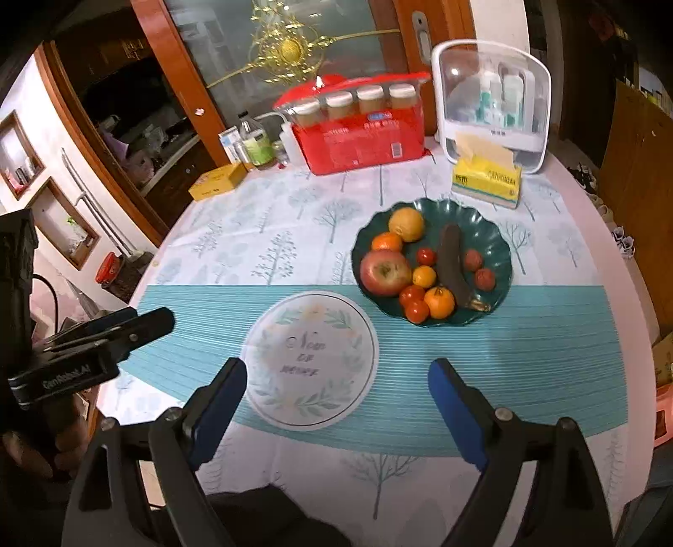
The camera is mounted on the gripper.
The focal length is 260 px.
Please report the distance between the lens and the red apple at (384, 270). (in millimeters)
Depth: 317mm.
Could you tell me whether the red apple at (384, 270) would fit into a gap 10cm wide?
yep
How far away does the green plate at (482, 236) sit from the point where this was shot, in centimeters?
35.8cm from the camera.
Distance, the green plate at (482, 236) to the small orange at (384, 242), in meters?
It's about 0.165m.
